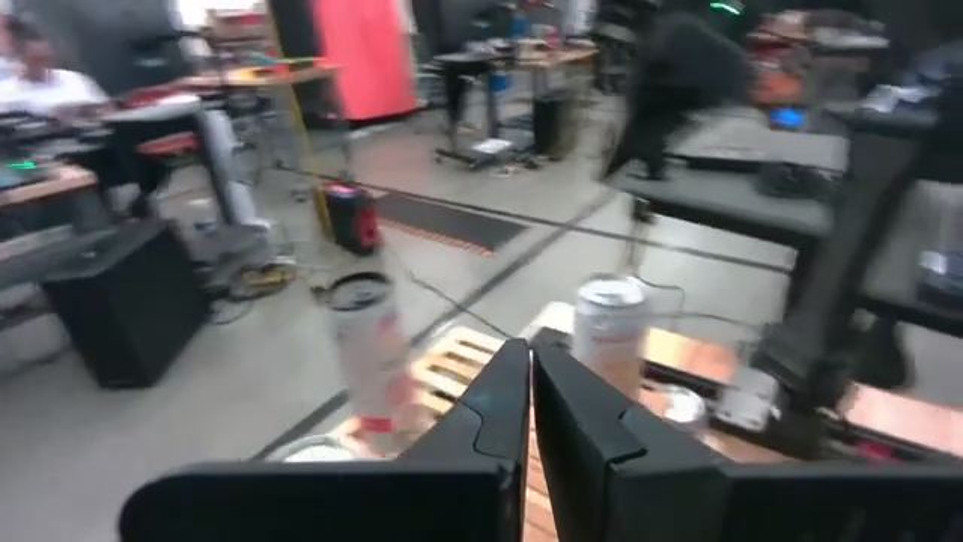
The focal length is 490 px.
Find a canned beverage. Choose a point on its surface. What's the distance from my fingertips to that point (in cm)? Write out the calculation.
Where the fingertips would meet: pixel (531, 360), depth ~ 11.0 cm
Canned beverage: pixel (610, 306), depth ~ 38.8 cm
Forward = object depth - fingertip depth = 38.8 - 11.0 = 27.8 cm
Right of the fingertips ~ 8.9 cm
Down from the fingertips ~ 0.5 cm
Total distance = sqrt(forward**2 + right**2 + down**2) = sqrt(27.8**2 + 8.9**2 + 0.5**2) = 29.2 cm
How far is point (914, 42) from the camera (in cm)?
39.7
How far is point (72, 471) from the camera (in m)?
1.739
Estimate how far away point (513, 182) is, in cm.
412.1
